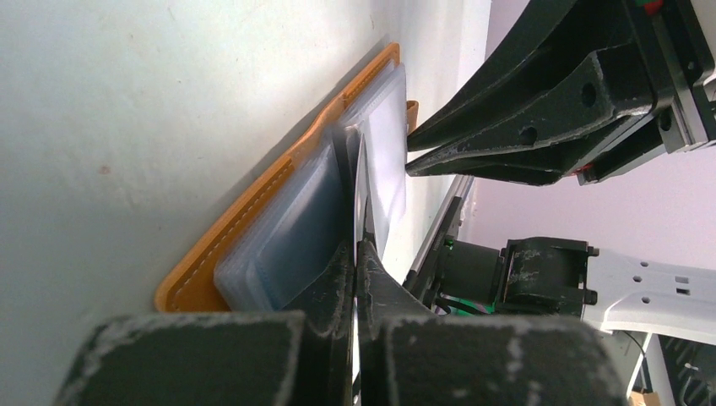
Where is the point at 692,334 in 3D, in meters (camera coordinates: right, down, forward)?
(0.267, 0.104, 0.289)

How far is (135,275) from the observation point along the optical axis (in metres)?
0.080

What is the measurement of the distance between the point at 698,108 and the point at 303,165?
12.2 cm

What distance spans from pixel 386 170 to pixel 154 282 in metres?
0.118

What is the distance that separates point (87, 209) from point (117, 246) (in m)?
0.010

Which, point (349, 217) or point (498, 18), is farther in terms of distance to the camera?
point (498, 18)

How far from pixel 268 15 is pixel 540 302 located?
32.9 cm

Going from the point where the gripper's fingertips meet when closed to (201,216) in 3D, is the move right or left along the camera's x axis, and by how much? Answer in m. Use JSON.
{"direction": "left", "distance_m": 0.040}

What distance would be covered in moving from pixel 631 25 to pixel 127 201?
0.146 metres

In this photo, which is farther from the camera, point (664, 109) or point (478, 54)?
point (478, 54)

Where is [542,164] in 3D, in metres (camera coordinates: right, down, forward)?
(0.091, -0.020, 0.180)

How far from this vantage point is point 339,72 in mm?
146

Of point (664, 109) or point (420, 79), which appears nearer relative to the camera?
point (664, 109)

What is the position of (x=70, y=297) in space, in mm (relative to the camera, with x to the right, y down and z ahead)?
(-55, 18, 68)

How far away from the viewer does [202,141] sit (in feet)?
0.295

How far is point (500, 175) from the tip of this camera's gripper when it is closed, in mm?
101

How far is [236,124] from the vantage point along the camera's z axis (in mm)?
100

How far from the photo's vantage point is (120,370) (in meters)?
0.030

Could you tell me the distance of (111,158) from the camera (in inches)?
2.78

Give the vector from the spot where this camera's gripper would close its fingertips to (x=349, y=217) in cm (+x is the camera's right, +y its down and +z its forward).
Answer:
(-0.3, -1.2, 0.5)

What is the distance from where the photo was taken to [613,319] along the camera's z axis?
30.7cm

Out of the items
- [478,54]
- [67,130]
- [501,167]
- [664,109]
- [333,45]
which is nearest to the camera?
[67,130]

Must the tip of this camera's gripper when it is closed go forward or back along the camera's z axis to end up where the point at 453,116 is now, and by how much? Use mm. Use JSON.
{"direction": "forward", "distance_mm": 32}

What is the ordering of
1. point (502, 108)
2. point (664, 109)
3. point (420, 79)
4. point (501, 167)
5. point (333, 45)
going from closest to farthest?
1. point (664, 109)
2. point (333, 45)
3. point (502, 108)
4. point (501, 167)
5. point (420, 79)

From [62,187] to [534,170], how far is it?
0.639 ft

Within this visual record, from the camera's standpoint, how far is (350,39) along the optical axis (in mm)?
149

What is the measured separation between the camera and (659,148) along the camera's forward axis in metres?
0.133
